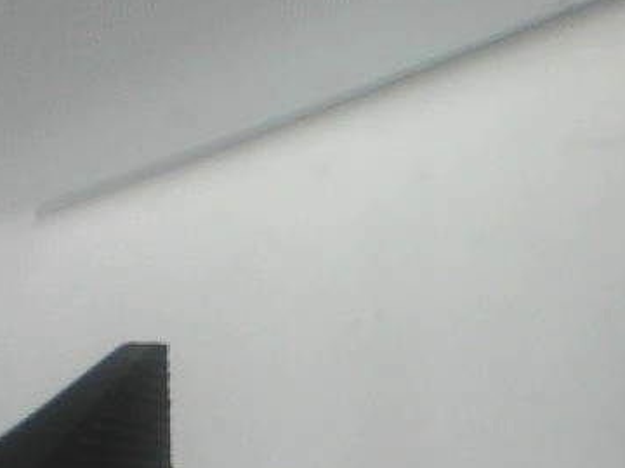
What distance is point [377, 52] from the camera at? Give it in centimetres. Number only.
30.1
